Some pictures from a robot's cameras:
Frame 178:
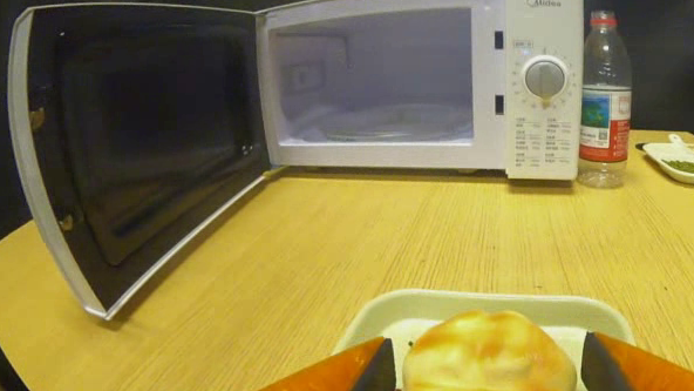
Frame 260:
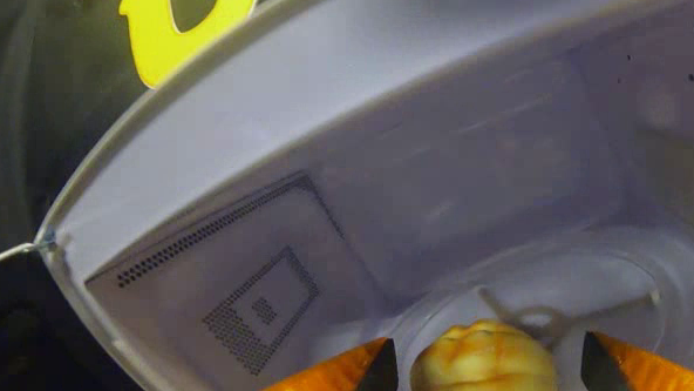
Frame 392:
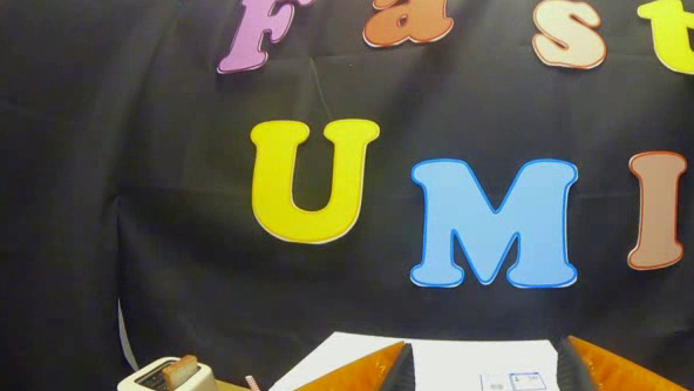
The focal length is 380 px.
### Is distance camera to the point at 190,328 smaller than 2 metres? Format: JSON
{"answer": true}

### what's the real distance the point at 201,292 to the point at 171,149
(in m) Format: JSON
{"answer_m": 0.417}

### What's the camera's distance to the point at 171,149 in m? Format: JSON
{"answer_m": 0.964}

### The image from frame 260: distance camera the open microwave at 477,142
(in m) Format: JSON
{"answer_m": 0.282}

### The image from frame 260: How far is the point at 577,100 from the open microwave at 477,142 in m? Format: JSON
{"answer_m": 0.089}

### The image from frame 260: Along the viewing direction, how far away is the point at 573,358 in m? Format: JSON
{"answer_m": 0.160}

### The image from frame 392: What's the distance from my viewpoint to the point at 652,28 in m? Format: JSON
{"answer_m": 0.659}

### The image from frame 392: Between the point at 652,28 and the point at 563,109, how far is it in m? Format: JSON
{"answer_m": 0.409}

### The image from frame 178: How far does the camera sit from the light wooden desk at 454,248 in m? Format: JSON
{"answer_m": 0.301}

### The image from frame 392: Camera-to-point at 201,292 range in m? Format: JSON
{"answer_m": 0.897}

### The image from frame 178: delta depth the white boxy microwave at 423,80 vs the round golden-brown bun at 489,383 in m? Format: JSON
{"answer_m": 0.308}

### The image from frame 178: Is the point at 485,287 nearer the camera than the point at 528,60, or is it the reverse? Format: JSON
{"answer": "point at 485,287"}

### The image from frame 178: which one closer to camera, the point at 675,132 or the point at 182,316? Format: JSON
{"answer": "point at 182,316"}

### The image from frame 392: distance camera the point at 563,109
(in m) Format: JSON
{"answer_m": 0.703}

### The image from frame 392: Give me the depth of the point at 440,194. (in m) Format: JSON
{"answer_m": 0.752}

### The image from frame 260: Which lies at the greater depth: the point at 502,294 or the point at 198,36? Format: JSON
{"answer": "point at 198,36"}

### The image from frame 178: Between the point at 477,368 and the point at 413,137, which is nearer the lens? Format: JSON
{"answer": "point at 477,368"}

